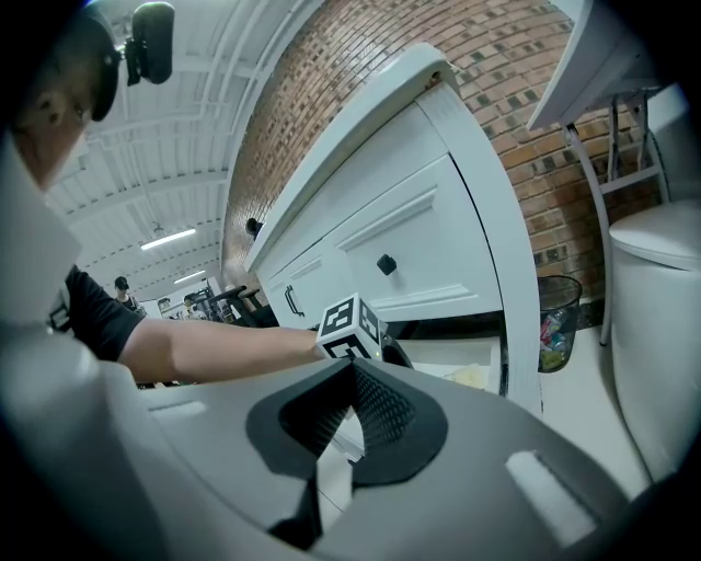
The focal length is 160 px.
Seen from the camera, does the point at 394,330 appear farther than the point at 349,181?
Yes

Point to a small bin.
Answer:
(560, 307)

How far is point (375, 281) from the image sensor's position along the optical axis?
1.019ft

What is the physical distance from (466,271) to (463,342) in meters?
0.157

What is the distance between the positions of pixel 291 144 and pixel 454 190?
1.213m

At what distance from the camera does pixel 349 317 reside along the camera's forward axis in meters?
0.198

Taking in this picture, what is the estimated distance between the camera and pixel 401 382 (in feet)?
0.245

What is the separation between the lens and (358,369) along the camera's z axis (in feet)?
0.312

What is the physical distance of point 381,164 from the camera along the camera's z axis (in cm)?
22.0

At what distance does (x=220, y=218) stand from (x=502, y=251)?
4.340 m

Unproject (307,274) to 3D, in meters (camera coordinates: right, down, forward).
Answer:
(-0.129, -0.012, 0.469)

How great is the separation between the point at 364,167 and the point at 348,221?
99 millimetres

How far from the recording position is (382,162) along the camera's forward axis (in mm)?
217

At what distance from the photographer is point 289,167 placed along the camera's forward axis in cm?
100.3

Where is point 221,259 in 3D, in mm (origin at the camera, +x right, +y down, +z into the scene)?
(-3609, -537, 3885)

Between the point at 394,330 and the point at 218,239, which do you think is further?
the point at 218,239

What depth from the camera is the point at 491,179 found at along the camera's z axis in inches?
5.35

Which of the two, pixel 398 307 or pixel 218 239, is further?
pixel 218 239
